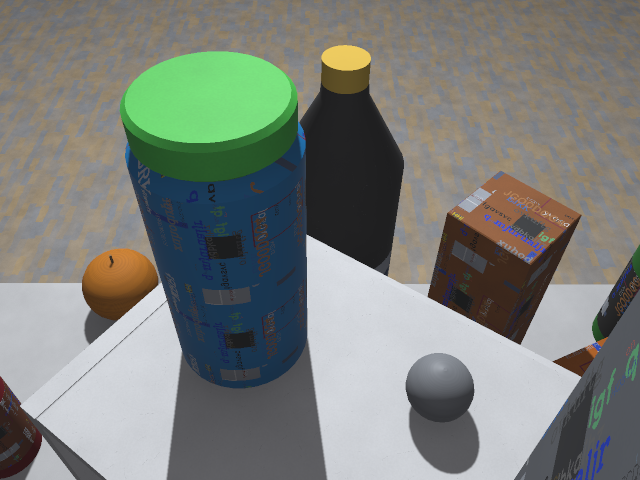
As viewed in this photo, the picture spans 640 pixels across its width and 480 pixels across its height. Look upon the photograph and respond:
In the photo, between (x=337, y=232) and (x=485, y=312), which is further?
(x=485, y=312)

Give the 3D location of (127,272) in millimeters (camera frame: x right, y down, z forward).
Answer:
(-184, 31, 555)

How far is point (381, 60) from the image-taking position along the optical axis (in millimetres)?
2155

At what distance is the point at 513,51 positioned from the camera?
7.254ft

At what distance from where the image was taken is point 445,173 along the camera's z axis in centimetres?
171.5

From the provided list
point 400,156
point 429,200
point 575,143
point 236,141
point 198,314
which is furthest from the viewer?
point 575,143

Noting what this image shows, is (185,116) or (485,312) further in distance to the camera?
(485,312)

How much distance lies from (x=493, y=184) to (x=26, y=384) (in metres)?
0.457

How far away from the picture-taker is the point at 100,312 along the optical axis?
56.0cm

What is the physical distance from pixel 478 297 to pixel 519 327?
7.3 cm

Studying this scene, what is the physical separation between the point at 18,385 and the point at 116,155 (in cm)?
132.0

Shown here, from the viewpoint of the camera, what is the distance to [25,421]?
0.476 meters

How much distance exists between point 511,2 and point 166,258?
2.660m

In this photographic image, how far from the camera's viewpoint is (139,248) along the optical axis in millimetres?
1498

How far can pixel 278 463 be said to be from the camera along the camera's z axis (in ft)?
0.811

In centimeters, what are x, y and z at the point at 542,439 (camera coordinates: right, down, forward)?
(7.2, 6.5, 18.8)

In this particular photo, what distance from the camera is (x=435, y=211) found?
160.3cm
